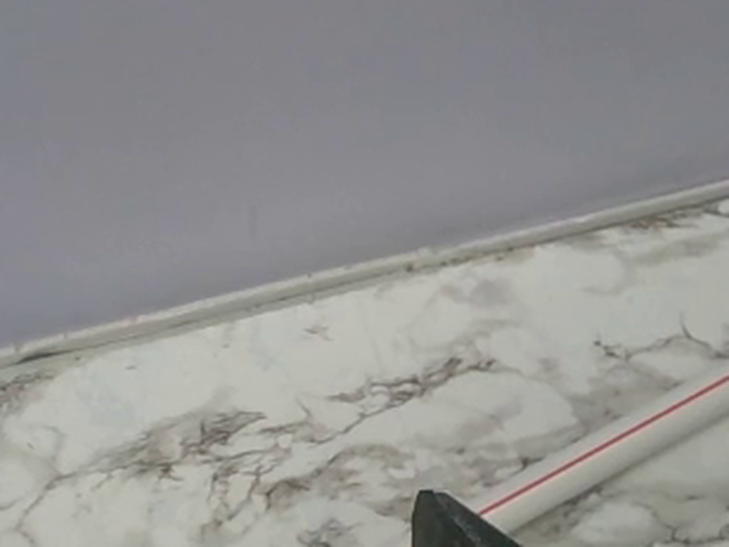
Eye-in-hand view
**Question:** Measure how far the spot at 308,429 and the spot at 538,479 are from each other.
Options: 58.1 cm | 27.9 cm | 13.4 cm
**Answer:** 13.4 cm

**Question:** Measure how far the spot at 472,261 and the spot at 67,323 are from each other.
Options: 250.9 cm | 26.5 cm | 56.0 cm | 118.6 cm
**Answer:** 26.5 cm

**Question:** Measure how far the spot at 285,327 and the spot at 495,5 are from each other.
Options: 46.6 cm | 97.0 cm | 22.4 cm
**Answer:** 22.4 cm

